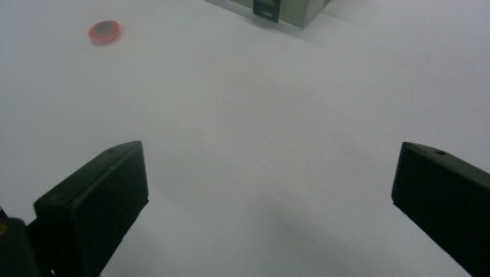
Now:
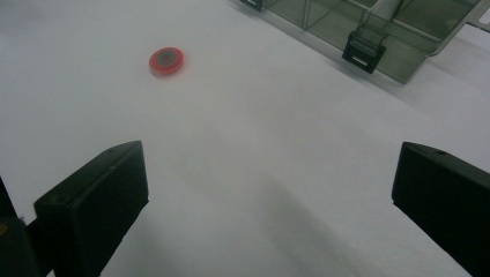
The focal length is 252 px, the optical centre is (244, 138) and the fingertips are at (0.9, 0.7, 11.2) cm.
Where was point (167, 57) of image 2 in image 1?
[104, 29]
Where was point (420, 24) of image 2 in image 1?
out of view
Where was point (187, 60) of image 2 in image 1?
[123, 29]
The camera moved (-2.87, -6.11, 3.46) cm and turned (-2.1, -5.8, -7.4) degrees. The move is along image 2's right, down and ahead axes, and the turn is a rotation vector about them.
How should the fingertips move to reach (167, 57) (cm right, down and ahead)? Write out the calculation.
Match in image 1: (104, 29)
Lens distortion: small
With the camera's turn undone = (104, 29) rotated by (2.1, 5.8, 7.4) degrees = (149, 8)
Parallax in y = 8 - 57 = -49 px
Pixels from centre = 8 - 138 = -130 px
Depth = (focal length * move down - pixels from centre * move ahead) / parallax = (252 * (-6.11) - (-130) * 3.46) / (-49) = (-1539.72 - (-449.8)) / (-49) = -1089.92 / (-49) = 22.2 cm
Right of the camera = (x - centre x) * depth / focal length = (167 - 244) * 22.2 / 252 = -6.8 cm
Down from the camera = (y - centre y) * depth / focal length = (57 - 138) * 22.2 / 252 = -7.1 cm
Offset = (right, down, depth) - fingertips = (-6.8, -7.1, 22.2) - (0.9, 0.7, 11.2) = (-7.7, -7.8, 11.0) cm
Between the fingers? no
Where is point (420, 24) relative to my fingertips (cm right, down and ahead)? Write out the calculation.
Match in image 1: out of view, so can't triangulate
Depth by eye: about 21.1 cm
Right of the camera: about 14.9 cm
Down from the camera: about -9.6 cm
Offset = (right, down, depth) - fingertips = (14.9, -9.6, 21.1) - (0.9, 0.7, 11.2) = (14.0, -10.3, 9.9) cm
Between the fingers? no
